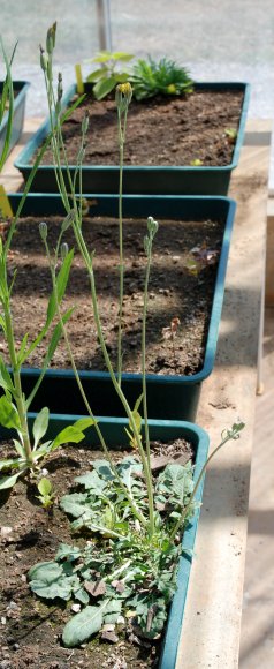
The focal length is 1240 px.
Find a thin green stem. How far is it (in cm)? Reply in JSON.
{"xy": [84, 397], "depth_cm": 96.7}
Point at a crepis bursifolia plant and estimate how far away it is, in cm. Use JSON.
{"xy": [130, 482], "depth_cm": 105.4}
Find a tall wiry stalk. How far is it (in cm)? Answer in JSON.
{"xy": [88, 257], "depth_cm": 94.7}
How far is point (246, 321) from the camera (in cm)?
134.1
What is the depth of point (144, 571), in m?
0.998
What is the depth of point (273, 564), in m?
1.478
